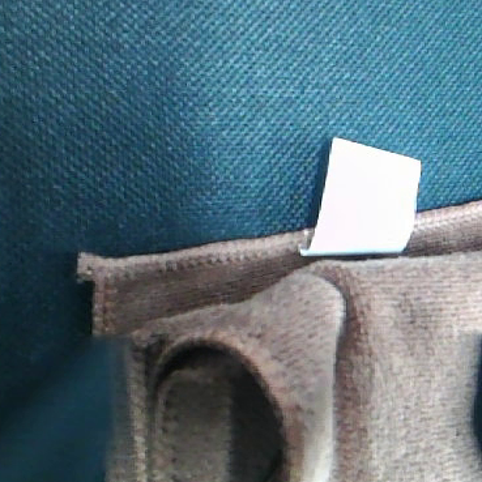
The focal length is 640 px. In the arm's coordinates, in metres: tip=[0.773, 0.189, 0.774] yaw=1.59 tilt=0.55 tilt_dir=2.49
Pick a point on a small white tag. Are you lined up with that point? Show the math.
Small white tag: pixel (362, 200)
Where the gripper would land: (224, 346)
Offset right in the image ≈ 0.039 m
Offset up in the image ≈ 0.038 m
Image right, in the arm's axes = (cos(yaw), sin(yaw)) = (cos(1.59), sin(1.59)) = (-0.019, 1.000)
Image up, in the arm's axes = (-sin(yaw), cos(yaw)) = (-1.000, -0.019)
Move = offset right × image right + offset up × image up = 0.039 × (-0.019, 1.000) + 0.038 × (-1.000, -0.019) = (-0.039, 0.038) m
Goal = tip + move = (0.773, 0.189) + (-0.039, 0.038) = (0.734, 0.227) m
Length of the move = √((-0.039)² + 0.038²) = 0.054 m
Lined up (within 0.02 m)? 0.054 ≥ 0.02, so no
